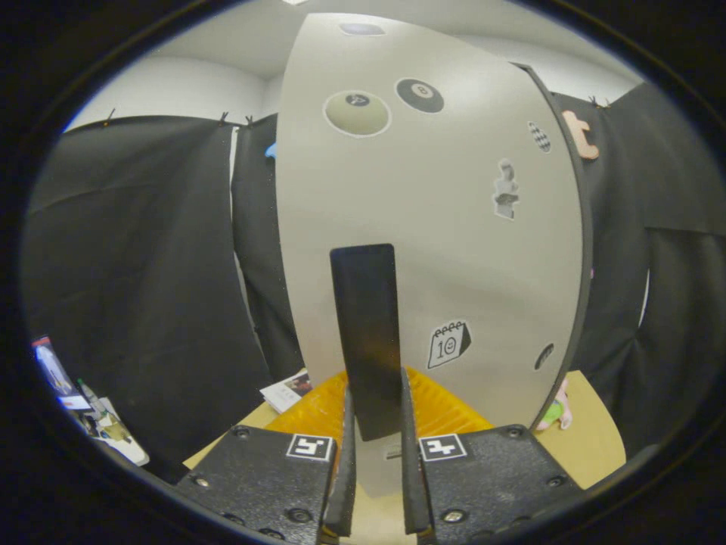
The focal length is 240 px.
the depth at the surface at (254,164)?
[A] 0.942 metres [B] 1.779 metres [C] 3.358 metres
[A] 0.942 metres
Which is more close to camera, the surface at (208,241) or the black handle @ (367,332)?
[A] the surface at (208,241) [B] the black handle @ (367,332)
[B] the black handle @ (367,332)
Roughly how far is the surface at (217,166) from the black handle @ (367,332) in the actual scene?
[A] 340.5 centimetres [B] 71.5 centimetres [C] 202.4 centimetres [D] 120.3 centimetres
[D] 120.3 centimetres
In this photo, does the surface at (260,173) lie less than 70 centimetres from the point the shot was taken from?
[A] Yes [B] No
[B] No
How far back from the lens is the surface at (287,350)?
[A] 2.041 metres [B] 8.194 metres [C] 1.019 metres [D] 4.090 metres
[C] 1.019 metres
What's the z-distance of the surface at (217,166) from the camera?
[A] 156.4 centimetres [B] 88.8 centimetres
[B] 88.8 centimetres
